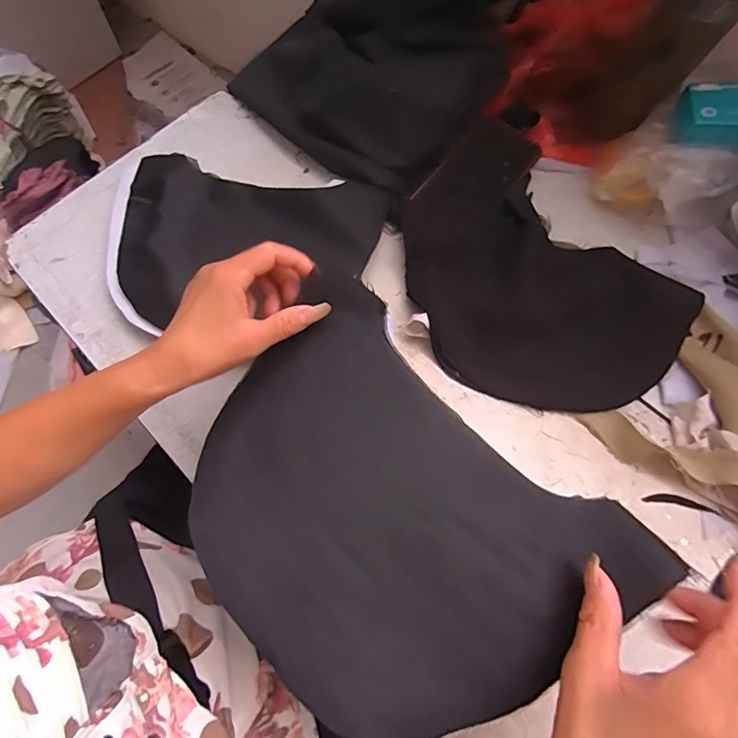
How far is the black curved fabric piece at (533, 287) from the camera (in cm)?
46.3
